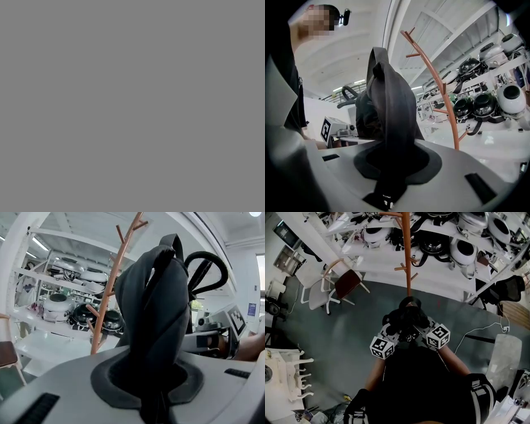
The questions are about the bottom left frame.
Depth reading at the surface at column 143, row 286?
Its depth is about 7.5 cm.
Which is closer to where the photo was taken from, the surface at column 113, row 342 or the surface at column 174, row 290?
The surface at column 174, row 290 is closer.
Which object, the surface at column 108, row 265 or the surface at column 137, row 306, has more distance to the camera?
The surface at column 108, row 265 is further away.
